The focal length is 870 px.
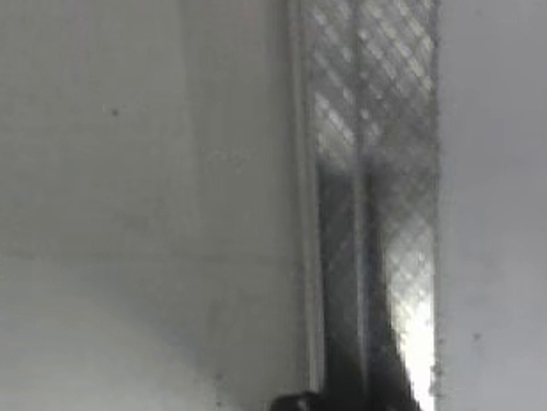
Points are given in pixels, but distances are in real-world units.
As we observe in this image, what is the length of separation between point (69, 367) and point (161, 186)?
0.095 feet

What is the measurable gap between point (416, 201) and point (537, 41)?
26 mm

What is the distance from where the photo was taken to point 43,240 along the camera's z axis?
0.12m

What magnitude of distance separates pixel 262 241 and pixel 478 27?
40mm

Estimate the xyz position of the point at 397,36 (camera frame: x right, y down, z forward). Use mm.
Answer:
(15, -21, 108)

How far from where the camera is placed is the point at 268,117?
0.11 metres

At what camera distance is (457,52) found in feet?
0.36

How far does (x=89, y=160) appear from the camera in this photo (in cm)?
11.3

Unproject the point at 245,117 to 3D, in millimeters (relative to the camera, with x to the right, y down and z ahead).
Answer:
(-4, -11, 114)

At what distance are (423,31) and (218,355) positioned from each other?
0.173 feet

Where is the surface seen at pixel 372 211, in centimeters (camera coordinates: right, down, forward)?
(1.3, 0.1, 11.2)

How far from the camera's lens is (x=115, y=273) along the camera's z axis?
11.9 cm

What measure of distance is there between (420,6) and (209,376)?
0.06 meters

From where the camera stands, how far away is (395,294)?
11.5 cm

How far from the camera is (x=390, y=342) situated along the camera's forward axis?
116 mm

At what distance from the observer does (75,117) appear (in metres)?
0.11

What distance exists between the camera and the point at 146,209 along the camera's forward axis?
0.12m
